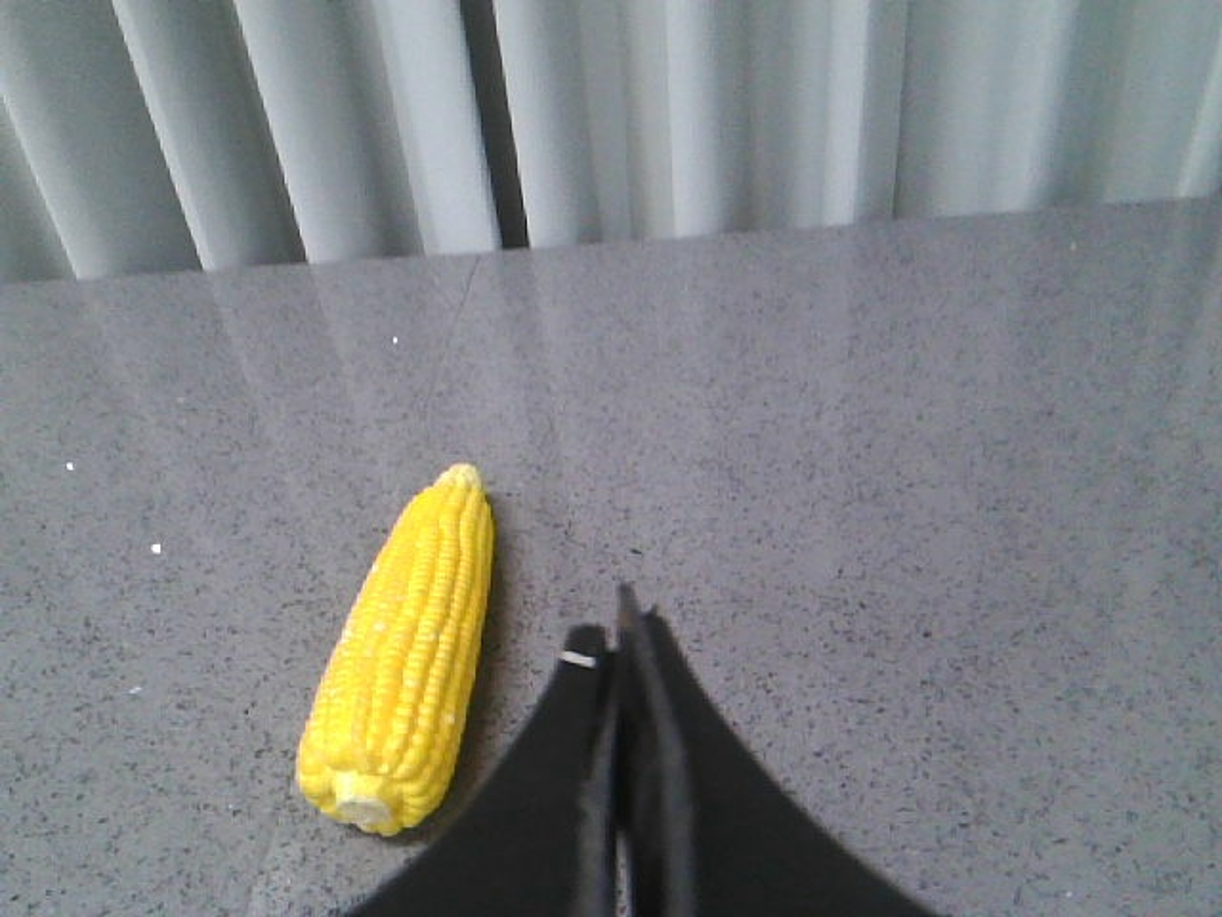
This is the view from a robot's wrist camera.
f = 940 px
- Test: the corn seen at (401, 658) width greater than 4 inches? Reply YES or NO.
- NO.
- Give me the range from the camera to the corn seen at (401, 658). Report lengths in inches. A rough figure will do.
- Approximately 13 inches.
